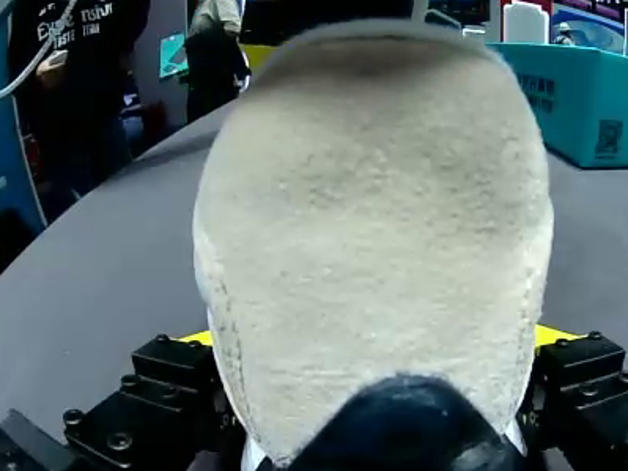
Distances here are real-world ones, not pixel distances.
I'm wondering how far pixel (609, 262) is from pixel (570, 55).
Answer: About 26.8 cm.
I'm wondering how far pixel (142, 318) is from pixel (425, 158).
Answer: About 18.1 cm.
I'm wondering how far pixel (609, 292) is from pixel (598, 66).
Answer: About 25.6 cm.
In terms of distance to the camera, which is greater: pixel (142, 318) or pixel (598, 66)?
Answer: Pixel (598, 66).
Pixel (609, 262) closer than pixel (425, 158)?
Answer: No.
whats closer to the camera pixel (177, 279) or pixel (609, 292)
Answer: Pixel (609, 292).
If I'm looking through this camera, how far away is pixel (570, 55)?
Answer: About 25.5 cm.
